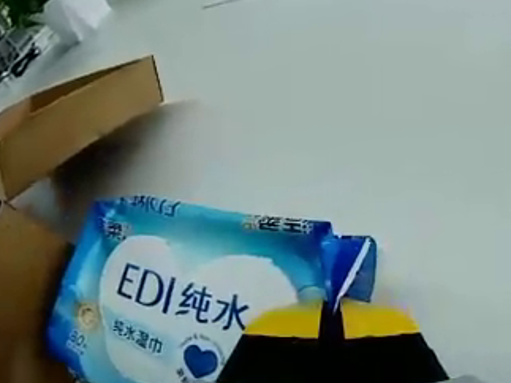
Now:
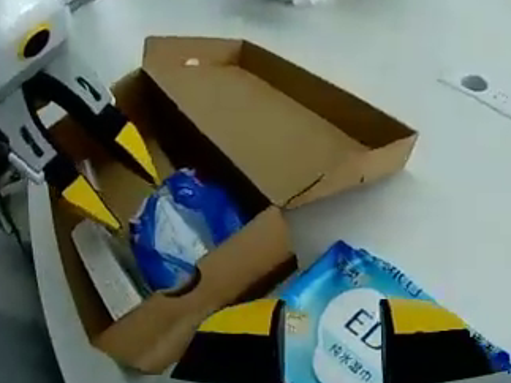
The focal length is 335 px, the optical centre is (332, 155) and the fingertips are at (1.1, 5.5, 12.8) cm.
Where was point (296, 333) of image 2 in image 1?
[94, 328]
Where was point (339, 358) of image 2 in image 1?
[124, 336]
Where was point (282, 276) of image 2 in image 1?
[63, 269]
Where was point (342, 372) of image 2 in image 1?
[133, 352]
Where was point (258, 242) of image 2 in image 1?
[14, 247]
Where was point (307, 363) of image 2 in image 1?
[108, 358]
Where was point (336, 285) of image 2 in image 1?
[105, 251]
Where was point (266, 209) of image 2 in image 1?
out of view
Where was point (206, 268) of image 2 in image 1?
out of view
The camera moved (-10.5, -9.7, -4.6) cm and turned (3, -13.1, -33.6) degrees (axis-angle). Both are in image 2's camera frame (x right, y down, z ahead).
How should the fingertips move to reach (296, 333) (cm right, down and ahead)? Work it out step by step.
Match in image 1: (94, 328)
Lens distortion: too large to triangulate
Depth by eye ≈ 19.8 cm
Right of the camera ≈ -2.4 cm
Down from the camera ≈ 11.7 cm
From the fingertips = (right, down, depth) - fingertips = (-2.4, 11.7, 19.8) - (1.1, 5.5, 12.8) = (-3.5, 6.2, 7.0) cm
Is that point where the fingertips would close? no
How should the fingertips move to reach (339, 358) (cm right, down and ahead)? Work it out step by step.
Match in image 1: (124, 336)
Lens distortion: too large to triangulate
Depth by eye ≈ 18.3 cm
Right of the camera ≈ 0.4 cm
Down from the camera ≈ 12.8 cm
From the fingertips = (right, down, depth) - fingertips = (0.4, 12.8, 18.3) - (1.1, 5.5, 12.8) = (-0.7, 7.3, 5.5) cm
Is that point where the fingertips would close? no
